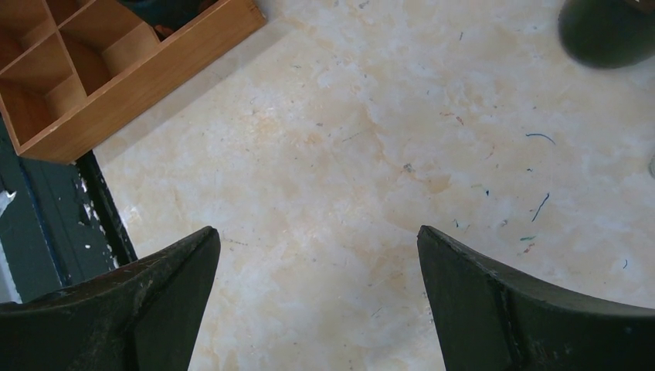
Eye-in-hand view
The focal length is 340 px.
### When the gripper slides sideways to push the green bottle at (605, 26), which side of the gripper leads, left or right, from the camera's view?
Right

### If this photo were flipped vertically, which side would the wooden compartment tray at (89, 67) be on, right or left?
Left

